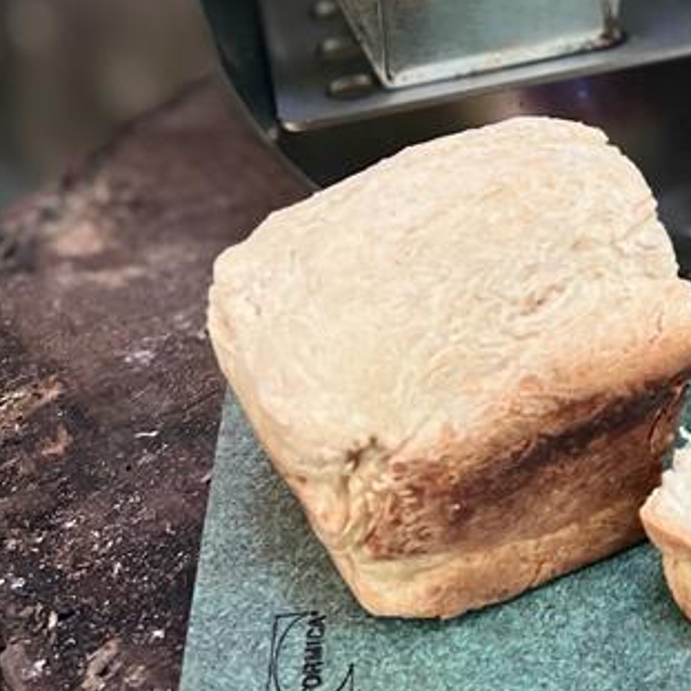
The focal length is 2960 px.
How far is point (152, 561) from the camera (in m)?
0.505
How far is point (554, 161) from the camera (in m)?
0.502
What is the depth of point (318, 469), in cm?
46.9
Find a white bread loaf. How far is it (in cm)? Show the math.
Position in the image: (463, 361)
Opposite edges: (349, 583), (589, 127)
Size in the image = √((589 − 349)² + (583 − 127)²) = 515 px
Actual size ≈ 8.4 cm
Distance from the camera = focal length × actual size / size in the image = 2960 × 8.4 / 515 = 48.3 cm
